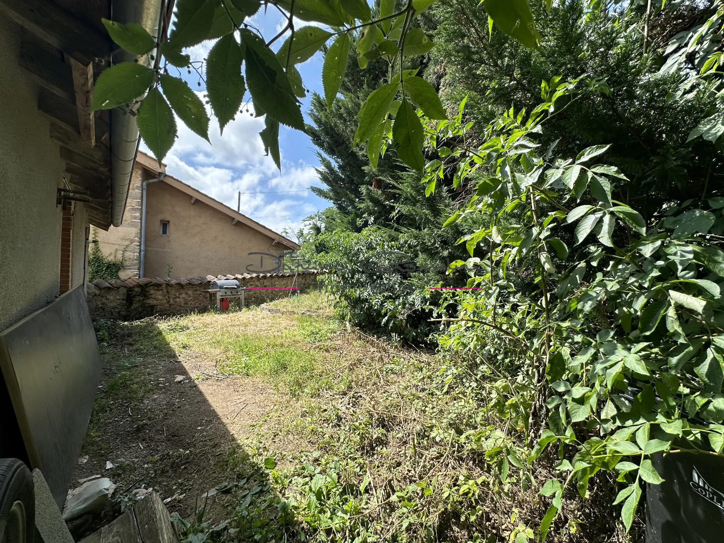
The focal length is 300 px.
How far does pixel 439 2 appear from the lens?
2299 mm

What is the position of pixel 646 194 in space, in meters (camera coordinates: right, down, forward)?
(1.56, -0.42, 1.62)

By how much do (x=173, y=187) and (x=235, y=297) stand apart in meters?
4.65

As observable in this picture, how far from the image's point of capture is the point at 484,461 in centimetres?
195

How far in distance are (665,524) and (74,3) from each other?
3229mm

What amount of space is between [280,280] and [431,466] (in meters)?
8.71

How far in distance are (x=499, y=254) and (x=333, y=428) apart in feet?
6.72

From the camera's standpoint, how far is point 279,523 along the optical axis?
5.73 ft

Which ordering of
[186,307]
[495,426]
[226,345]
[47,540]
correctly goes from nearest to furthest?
[47,540]
[495,426]
[226,345]
[186,307]

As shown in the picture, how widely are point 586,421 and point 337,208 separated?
8.65 m

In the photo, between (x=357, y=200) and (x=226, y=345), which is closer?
(x=226, y=345)

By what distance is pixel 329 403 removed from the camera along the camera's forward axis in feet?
9.86

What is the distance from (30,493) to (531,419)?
2.41 meters

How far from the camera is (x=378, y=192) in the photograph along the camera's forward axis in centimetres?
684

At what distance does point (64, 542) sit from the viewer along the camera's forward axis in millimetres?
1404

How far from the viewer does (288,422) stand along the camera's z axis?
9.18 ft

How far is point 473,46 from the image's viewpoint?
2293 millimetres

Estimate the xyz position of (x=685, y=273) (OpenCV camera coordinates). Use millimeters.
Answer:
(1121, 7, 1021)

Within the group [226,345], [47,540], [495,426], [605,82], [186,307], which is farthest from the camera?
[186,307]

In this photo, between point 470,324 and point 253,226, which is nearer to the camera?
point 470,324

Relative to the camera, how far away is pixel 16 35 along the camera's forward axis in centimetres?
165

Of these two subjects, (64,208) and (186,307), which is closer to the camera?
(64,208)

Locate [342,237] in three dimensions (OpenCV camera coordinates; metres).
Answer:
(-0.37, -0.62, 5.39)
